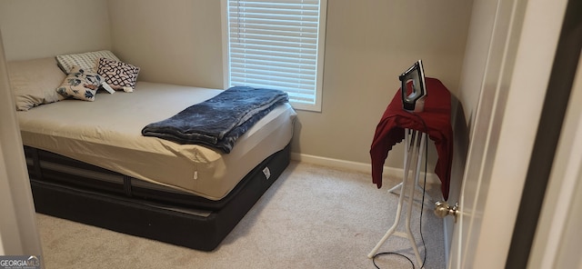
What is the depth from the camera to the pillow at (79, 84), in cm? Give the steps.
Opposite edges: (63, 80), (96, 93)
Real span across the view ≈ 28.3 cm
Apparent span = √((96 - 63)² + (93 - 80)²) = 35 px
Focal length ≈ 410 px
Distance = focal length · real span / apparent span = 410 · 28.3 / 35 = 331.5 cm
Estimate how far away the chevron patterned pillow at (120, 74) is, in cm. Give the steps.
Opposite edges: (97, 70), (136, 80)
Real span across the view ≈ 36.2 cm
Apparent span = √((136 - 97)² + (80 - 70)²) = 40 px
Distance = focal length · real span / apparent span = 410 · 36.2 / 40 = 371.1 cm
